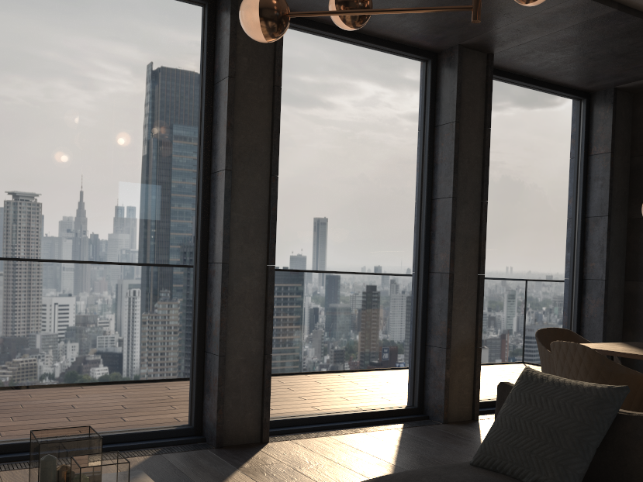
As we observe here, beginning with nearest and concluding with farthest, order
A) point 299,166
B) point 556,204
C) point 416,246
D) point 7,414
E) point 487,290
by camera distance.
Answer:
1. point 7,414
2. point 299,166
3. point 416,246
4. point 487,290
5. point 556,204

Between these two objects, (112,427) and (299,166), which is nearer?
(112,427)

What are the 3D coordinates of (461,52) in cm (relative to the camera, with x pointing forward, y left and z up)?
(550, -111, 149)

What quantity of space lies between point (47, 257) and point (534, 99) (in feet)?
14.5

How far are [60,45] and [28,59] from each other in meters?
0.21

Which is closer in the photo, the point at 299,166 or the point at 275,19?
the point at 275,19

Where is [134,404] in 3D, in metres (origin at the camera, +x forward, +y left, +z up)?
(4.42, 1.21, -1.06)

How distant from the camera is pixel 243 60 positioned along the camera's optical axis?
459 centimetres

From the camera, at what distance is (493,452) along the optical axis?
268 centimetres

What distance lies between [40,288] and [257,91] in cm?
186

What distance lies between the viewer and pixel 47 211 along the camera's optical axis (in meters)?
4.21

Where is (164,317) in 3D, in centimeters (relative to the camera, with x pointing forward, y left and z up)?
(454, 104, -51)

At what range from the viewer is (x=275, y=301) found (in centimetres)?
495

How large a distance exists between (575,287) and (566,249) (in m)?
0.39

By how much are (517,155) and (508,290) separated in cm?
123

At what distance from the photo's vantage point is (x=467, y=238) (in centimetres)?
553

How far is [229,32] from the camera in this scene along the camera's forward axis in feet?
14.8

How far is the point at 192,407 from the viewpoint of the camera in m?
4.61

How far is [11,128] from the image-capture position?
4.13 meters

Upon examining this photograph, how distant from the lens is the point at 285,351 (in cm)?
498

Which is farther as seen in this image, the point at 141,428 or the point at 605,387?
the point at 141,428

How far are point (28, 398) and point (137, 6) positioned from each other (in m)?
2.54

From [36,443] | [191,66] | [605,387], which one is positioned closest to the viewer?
[36,443]
